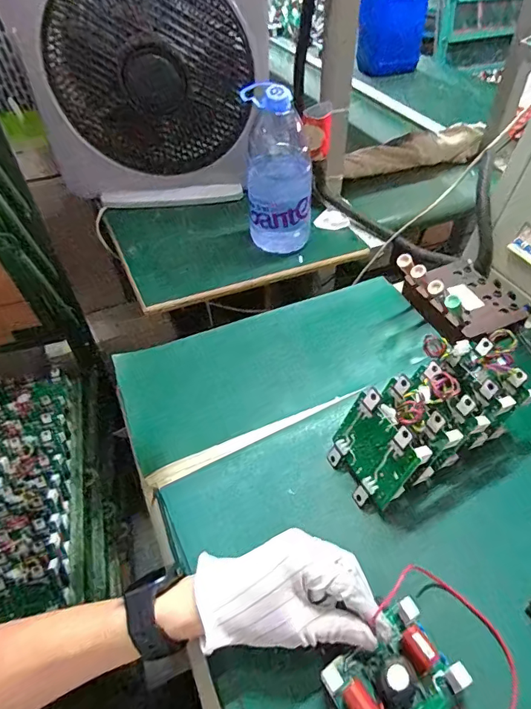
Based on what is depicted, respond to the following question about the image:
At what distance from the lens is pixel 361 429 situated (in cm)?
44.0

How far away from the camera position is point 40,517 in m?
0.75

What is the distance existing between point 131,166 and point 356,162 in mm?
464

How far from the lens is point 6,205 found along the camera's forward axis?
0.73 metres

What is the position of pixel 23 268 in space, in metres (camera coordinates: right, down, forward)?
(-0.403, -0.148, 0.815)

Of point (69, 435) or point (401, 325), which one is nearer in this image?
point (401, 325)

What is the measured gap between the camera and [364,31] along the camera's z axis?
147.0 centimetres

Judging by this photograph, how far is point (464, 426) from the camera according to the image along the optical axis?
410 mm

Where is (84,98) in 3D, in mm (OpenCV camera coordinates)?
(-313, -456, 826)

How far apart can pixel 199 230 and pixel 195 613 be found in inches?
25.87

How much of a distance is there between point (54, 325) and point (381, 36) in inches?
56.94

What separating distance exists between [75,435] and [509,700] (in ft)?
2.74

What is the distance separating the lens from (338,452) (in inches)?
18.19

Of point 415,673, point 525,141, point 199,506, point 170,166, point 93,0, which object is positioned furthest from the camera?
point 170,166

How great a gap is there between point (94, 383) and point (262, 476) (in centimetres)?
69.4

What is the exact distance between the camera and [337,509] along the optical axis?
0.43m

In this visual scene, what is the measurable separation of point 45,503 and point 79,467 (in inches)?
4.91

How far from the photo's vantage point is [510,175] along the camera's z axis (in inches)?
23.23

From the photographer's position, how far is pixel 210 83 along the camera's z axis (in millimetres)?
791

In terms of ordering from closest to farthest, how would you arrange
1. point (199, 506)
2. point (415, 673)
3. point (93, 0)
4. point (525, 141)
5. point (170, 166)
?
point (415, 673) < point (199, 506) < point (525, 141) < point (93, 0) < point (170, 166)

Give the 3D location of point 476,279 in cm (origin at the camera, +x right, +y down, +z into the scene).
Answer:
(31.9, -11.2, 63.1)

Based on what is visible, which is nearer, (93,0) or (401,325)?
(401,325)
